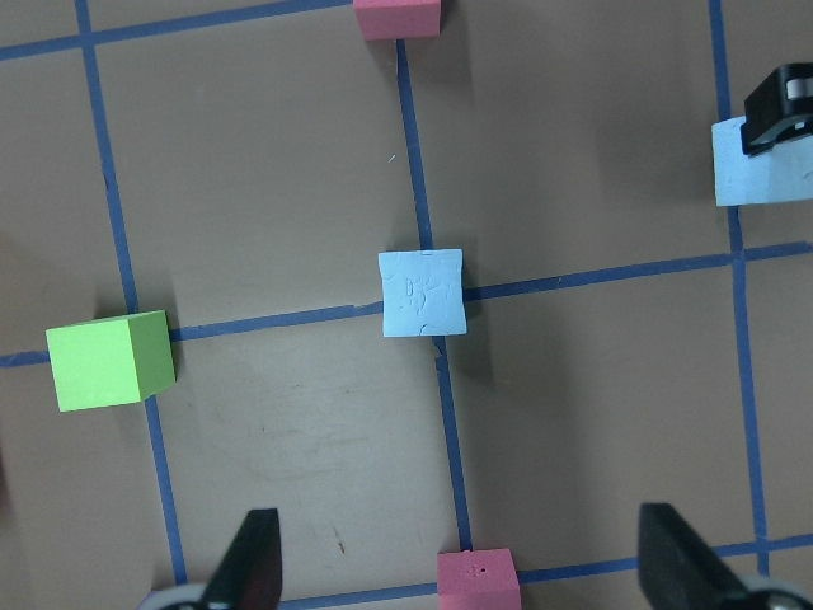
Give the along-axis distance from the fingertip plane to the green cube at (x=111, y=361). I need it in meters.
0.267 meters.

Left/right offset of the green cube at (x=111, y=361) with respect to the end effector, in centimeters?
Left by 23.0 centimeters.

